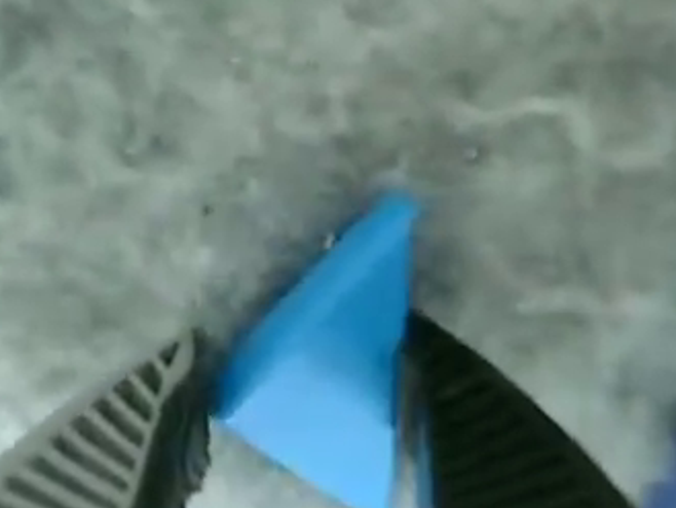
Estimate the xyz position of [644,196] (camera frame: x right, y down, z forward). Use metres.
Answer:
(0.038, -0.007, 0.118)

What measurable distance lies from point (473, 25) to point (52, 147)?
5.0 centimetres

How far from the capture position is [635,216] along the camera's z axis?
119 millimetres

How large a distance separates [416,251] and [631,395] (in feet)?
0.132

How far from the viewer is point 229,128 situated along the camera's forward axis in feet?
0.350

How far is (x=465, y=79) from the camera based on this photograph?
107 mm

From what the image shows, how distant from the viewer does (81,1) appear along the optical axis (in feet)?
0.320

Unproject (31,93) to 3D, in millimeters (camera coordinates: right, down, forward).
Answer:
(-34, -18, 102)

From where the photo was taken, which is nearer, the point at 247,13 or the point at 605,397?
the point at 247,13

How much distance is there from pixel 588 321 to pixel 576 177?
2.2 centimetres

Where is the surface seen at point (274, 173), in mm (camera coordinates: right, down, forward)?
(-8, -10, 110)

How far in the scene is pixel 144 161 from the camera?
4.23 inches

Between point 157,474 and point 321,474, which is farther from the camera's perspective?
point 321,474

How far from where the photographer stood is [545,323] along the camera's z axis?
0.412ft

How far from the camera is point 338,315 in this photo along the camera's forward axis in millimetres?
108

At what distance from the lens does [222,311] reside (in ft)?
0.390

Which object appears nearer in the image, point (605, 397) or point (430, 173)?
point (430, 173)

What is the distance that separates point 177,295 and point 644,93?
0.062 m

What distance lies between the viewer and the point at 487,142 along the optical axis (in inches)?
4.39

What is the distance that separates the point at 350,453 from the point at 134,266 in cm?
3.6
